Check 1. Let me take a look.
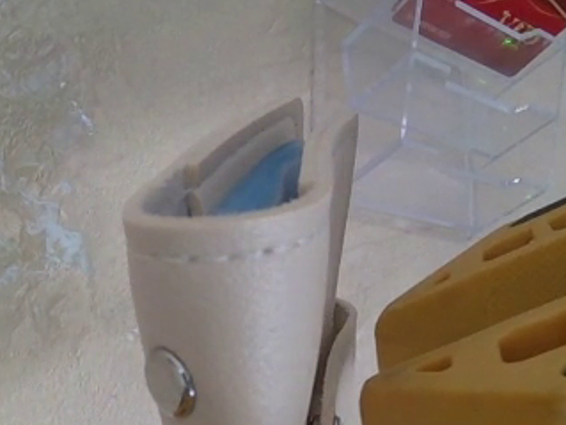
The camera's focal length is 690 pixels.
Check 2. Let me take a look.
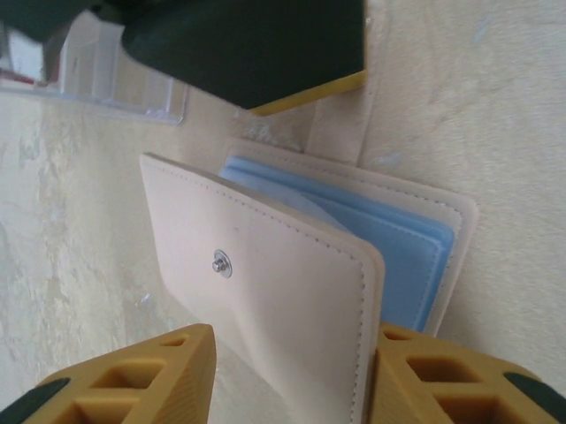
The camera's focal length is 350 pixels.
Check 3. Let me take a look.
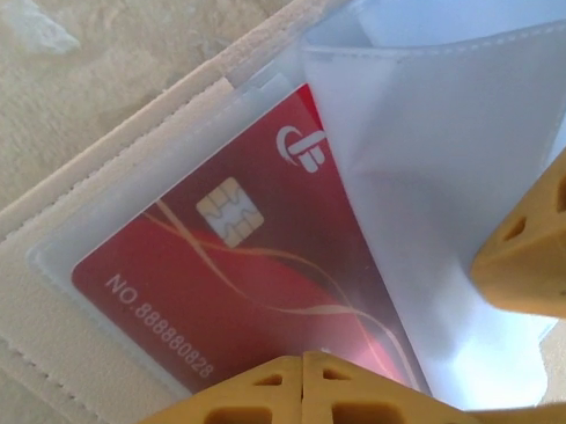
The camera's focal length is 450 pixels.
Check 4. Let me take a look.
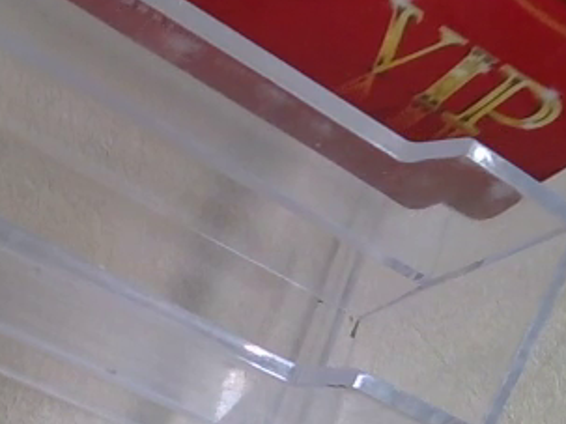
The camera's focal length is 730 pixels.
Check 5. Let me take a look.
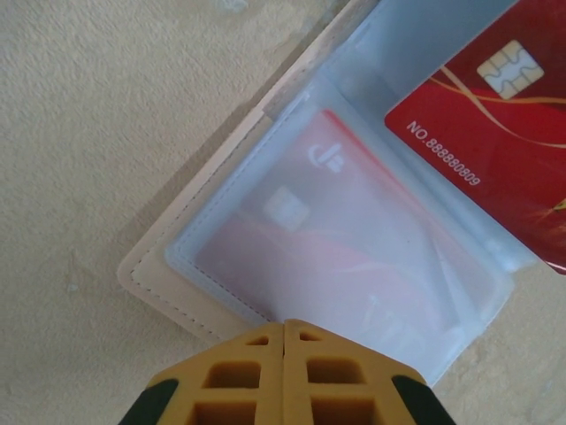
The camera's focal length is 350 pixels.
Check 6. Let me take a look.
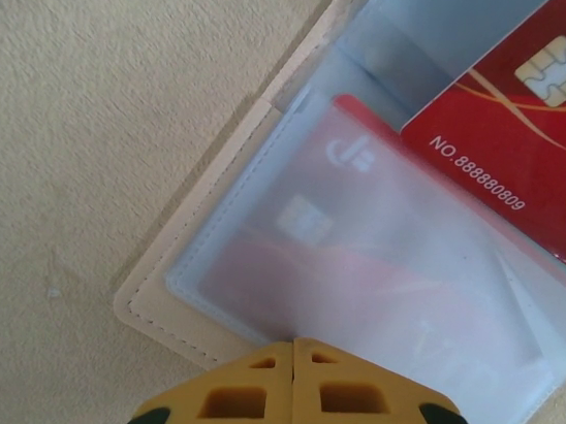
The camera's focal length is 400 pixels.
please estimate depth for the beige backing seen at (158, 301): Depth: 3.7 inches.
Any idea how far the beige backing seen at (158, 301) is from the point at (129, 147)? Just about 1.4 inches.
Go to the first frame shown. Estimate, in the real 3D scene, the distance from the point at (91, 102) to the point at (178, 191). Looks like 6.7 inches.
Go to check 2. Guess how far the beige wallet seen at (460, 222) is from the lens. Maybe 4.0 inches.
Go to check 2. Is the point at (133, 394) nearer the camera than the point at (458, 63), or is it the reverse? The point at (133, 394) sits closer.
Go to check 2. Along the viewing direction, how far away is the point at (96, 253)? That's 9.5 inches.
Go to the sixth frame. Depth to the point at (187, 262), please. It's 3.7 inches away.
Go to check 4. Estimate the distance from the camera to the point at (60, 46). It's 5.1 inches away.
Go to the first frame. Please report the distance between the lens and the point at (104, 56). It's 9.4 inches away.
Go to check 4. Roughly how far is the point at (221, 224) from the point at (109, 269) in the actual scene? Somewhere around 1.0 inches.
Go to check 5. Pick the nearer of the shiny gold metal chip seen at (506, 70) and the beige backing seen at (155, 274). The closer one is the shiny gold metal chip.
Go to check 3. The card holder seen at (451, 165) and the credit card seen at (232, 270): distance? ~2.1 inches
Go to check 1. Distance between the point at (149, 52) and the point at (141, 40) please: The distance is about 0.2 inches.
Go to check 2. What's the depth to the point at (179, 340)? 3.2 inches from the camera.
